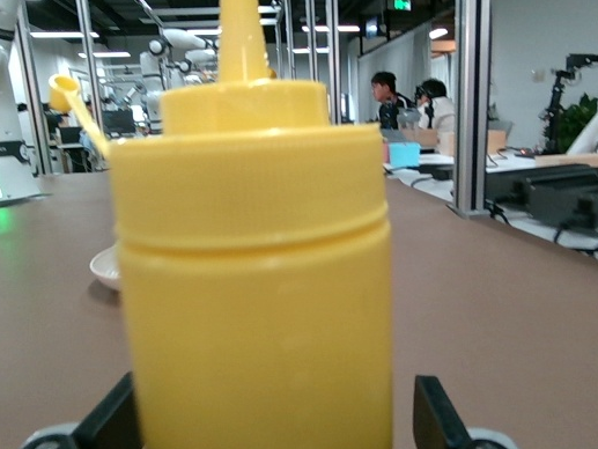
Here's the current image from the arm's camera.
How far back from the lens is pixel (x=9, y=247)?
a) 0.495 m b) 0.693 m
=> b) 0.693 m
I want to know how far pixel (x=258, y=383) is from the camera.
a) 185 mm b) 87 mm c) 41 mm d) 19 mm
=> b) 87 mm
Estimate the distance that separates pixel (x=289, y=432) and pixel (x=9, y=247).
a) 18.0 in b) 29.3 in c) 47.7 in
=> b) 29.3 in
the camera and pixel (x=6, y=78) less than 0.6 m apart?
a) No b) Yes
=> a) No
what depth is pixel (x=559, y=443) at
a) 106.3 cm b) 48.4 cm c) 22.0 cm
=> c) 22.0 cm
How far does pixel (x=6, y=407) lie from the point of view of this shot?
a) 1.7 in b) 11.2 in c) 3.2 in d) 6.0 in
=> b) 11.2 in
